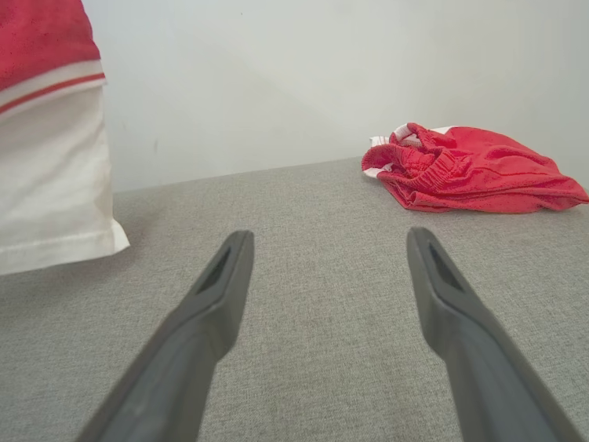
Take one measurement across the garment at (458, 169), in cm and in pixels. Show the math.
True span ≈ 18.6 cm
Endpoints: (361, 163), (567, 177)
Apparent span = √((567 - 361)² + (177 - 163)²) = 206 px
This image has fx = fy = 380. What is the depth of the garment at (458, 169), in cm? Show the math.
Depth = focal length · true span / apparent span = 380 · 18.6 / 206 = 34.3 cm
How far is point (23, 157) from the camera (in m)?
0.23
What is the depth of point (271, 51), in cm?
54.8
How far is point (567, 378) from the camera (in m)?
0.20
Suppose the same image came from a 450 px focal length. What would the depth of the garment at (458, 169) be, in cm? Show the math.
Depth = focal length · true span / apparent span = 450 · 18.6 / 206 = 40.6 cm
